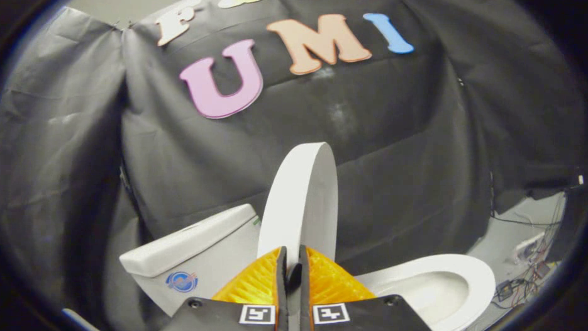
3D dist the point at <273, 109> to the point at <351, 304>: 0.650 metres
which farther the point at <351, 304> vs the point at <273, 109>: The point at <273, 109>
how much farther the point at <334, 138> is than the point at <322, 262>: 0.537 metres
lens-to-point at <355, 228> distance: 0.646 metres
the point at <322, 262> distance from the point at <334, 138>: 0.574 metres
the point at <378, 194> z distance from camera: 0.653 metres
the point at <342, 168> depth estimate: 0.650 metres
